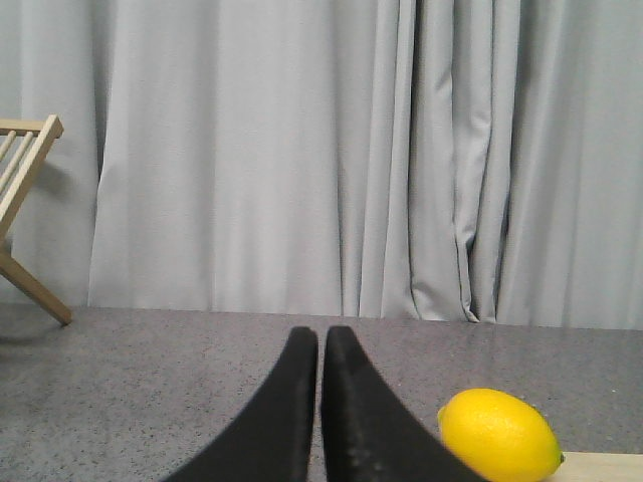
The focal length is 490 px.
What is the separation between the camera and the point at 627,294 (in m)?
0.760

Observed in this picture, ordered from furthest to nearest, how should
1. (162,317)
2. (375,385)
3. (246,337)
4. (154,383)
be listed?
(162,317) > (246,337) > (154,383) > (375,385)

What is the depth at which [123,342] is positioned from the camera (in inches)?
24.78

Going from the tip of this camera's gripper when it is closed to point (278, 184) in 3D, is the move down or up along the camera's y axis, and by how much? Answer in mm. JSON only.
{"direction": "up", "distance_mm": 86}

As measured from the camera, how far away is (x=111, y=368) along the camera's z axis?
22.30 inches

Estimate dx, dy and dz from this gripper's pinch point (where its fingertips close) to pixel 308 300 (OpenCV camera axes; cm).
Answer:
(-2.0, 8.9, 63.8)

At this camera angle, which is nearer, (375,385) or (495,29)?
(375,385)

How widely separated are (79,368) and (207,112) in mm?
370

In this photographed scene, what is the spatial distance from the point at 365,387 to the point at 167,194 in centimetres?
67.2

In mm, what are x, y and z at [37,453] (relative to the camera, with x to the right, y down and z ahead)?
(-238, 195, 418)

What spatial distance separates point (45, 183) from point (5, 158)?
6.7 cm

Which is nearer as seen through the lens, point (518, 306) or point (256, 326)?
point (256, 326)

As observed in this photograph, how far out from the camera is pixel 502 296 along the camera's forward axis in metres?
0.753

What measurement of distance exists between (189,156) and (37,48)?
9.42 inches

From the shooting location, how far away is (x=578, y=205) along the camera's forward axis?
0.762 meters

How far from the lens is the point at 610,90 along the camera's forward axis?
2.418 ft

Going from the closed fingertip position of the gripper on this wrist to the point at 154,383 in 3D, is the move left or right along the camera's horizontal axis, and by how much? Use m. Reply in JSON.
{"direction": "left", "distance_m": 0.181}

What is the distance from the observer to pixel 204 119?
71.1 centimetres

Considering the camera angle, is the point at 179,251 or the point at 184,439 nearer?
the point at 184,439

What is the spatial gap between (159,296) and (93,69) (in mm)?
337

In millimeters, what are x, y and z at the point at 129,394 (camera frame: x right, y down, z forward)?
(-199, 179, 515)

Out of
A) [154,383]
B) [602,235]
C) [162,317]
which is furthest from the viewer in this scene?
[602,235]

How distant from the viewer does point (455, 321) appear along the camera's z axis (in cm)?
75.7

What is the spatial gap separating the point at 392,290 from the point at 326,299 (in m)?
0.101

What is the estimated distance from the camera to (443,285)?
0.741 metres

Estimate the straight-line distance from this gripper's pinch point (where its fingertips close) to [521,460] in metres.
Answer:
0.310

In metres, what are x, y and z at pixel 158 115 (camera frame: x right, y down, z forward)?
(-0.228, -0.146, 0.692)
